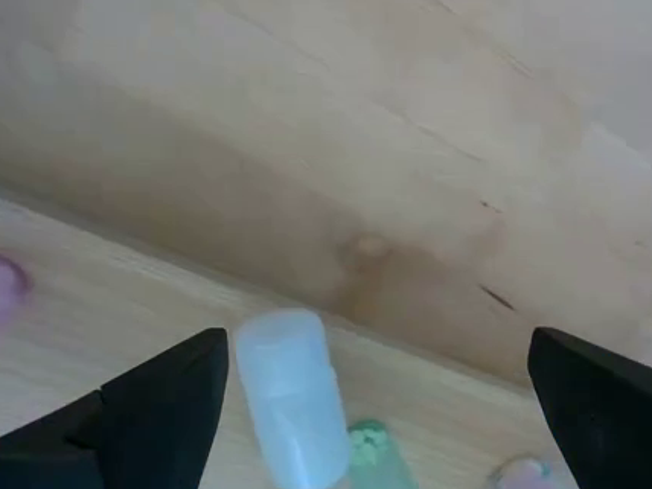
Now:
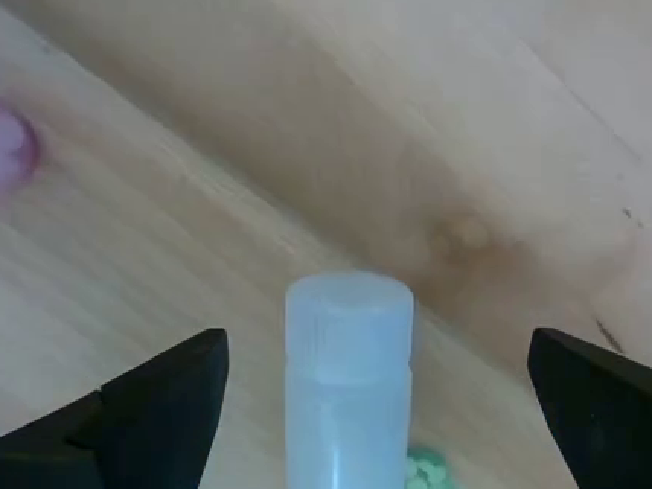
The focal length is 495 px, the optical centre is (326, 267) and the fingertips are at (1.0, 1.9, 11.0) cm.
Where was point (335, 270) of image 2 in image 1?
[264, 311]
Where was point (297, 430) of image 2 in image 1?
[265, 433]
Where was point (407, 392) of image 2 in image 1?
[335, 389]
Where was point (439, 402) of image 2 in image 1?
[368, 384]
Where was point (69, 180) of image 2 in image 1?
[55, 297]
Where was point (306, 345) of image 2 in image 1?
[255, 374]
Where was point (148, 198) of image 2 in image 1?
[116, 295]
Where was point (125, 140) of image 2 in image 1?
[90, 260]
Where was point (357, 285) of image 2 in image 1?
[280, 322]
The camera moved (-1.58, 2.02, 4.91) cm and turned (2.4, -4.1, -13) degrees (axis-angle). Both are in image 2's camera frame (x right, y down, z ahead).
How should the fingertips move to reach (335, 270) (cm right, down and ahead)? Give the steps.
Match in image 1: (264, 311)
Lens distortion: small
Corrected for the turn = (264, 311) rotated by (-2.4, 4.1, 13) degrees = (289, 320)
Shift in y = 320 − 270 = 50 px
Pixels from centre = 320 − 267 = 53 px
Depth = (focal length × move down − pixels from centre × move ahead) / shift = (495 × 2.02 − 53 × 4.91) / 50 = (999.9 − 260.23) / 50 = 739.67 / 50 = 14.8 cm
Right of the camera = (x − centre x) × depth / focal length = (335 − 326) × 14.8 / 495 = 0.3 cm
Down from the camera = (y − centre y) × depth / focal length = (270 − 267) × 14.8 / 495 = 0.1 cm
From the fingertips = (right, down, depth) − fingertips = (0.3, 0.1, 14.8) − (1.0, 1.9, 11.0) = (-0.7, -1.8, 3.8) cm
Is that point where the fingertips would close? no
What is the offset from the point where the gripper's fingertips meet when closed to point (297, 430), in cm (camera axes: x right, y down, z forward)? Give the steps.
Match in image 1: (265, 433)
Lens distortion: small
Corrected for the turn = (265, 433) rotated by (-2.4, 4.1, 13) degrees = (262, 440)
Shift in x = 262 − 297 = -35 px
Pixels from centre = 262 − 326 = -64 px
Depth = (focal length × move right − pixels from centre × move ahead) / shift = (495 × (-1.58) − (-64) × 4.91) / (-35) = (-782.1 − (-314.24)) / (-35) = -467.86 / (-35) = 13.4 cm
Right of the camera = (x − centre x) × depth / focal length = (297 − 326) × 13.4 / 495 = -0.8 cm
Down from the camera = (y − centre y) × depth / focal length = (430 − 267) × 13.4 / 495 = 4.4 cm
From the fingertips = (right, down, depth) − fingertips = (-0.8, 4.4, 13.4) − (1.0, 1.9, 11.0) = (-1.8, 2.5, 2.4) cm
Is that point where the fingertips would close? no
